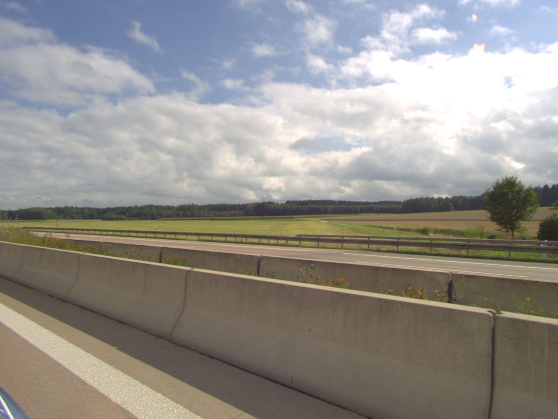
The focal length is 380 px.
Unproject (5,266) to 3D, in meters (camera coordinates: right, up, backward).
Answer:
(-7.05, -1.44, -10.12)

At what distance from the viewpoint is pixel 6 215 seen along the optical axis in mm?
15564

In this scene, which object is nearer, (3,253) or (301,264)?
(3,253)

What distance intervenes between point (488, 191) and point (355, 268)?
1427 inches

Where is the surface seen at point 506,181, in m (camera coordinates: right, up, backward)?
(25.18, 3.05, -40.36)

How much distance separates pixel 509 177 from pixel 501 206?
141 inches

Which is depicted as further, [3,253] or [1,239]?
[1,239]

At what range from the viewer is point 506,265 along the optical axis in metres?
14.9

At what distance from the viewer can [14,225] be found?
1582 cm

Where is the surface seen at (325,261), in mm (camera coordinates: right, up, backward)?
(1983, -2086, -15578)

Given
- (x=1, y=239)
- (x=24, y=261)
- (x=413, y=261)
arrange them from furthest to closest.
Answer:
(x=413, y=261) > (x=1, y=239) > (x=24, y=261)

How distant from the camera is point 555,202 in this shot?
108 ft

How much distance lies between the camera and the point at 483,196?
142 ft

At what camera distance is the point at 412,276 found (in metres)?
10.7

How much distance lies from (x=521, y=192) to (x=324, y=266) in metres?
35.9

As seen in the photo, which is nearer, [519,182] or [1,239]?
[1,239]

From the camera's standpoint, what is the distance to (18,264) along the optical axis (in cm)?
967

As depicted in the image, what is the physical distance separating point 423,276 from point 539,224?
48.9m

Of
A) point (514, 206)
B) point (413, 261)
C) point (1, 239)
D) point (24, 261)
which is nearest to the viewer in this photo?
point (24, 261)

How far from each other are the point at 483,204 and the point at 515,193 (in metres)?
3.58

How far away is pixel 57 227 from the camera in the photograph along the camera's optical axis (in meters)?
65.3

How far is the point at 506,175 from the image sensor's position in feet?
133

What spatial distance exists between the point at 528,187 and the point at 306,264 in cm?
3687
